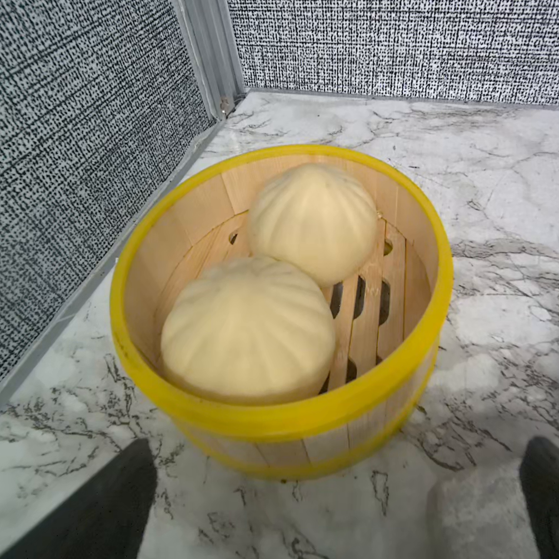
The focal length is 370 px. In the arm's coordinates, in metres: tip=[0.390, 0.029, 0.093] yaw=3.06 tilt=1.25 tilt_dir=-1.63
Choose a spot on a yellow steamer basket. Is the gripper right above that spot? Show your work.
Yellow steamer basket: pixel (280, 420)
Spot straight below the gripper: (337, 525)
Error right in the picture ≈ -0.018 m
Error up in the picture ≈ 0.019 m
Picture right, in the arm's axes = (cos(yaw), sin(yaw)) = (cos(3.06), sin(3.06)) = (-0.997, 0.082)
Picture up, in the arm's axes = (-sin(yaw), cos(yaw)) = (-0.082, -0.997)
Move = error right × picture right + error up × picture up = -0.018 × (-0.997, 0.082) + 0.019 × (-0.082, -0.997) = (0.016, -0.020) m
Goal = tip + move = (0.390, 0.029) + (0.016, -0.020) = (0.406, 0.009) m
Length of the move = √(0.016² + (-0.020)²) = 0.026 m
Lined up (within 0.02 m)? 0.026 ≥ 0.02, so no
